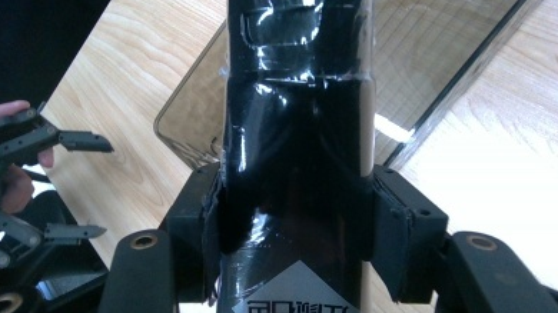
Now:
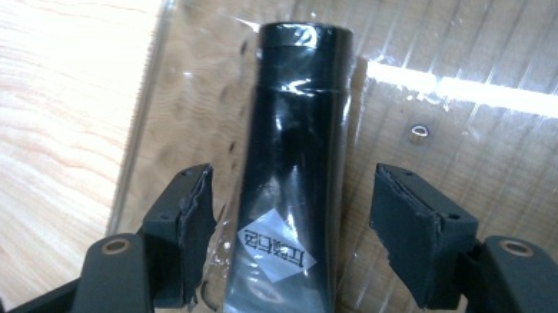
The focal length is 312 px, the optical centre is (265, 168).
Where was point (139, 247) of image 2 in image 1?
on the gripper
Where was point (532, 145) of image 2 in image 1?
[396, 92]
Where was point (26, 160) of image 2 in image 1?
[123, 51]
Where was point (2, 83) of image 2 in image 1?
[126, 1]
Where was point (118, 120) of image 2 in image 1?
[196, 39]
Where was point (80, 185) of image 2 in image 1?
[156, 72]
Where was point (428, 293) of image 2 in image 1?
on the gripper
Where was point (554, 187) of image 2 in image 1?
[398, 113]
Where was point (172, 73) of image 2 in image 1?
hidden
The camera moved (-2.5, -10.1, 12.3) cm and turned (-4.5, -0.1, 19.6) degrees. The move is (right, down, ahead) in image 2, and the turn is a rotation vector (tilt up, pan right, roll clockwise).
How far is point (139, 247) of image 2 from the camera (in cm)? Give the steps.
Same point in image 1: it moves with the camera, so can't triangulate
Estimated depth ≈ 6.5 cm
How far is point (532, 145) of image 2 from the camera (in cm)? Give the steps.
Same point in image 1: (396, 92)
Lens distortion: small
Corrected for the turn = (396, 92) rotated by (4.5, 0.1, -19.6) degrees = (362, 25)
Parallax in x = 362 - 532 = -170 px
Pixels from centre = 362 - 265 = 97 px
Depth = (focal length × move right - pixels from centre × move ahead) / parallax = (312 × (-2.5) - 97 × 12.3) / (-170) = (-780 - 1193.1) / (-170) = -1973.1 / (-170) = 11.6 cm
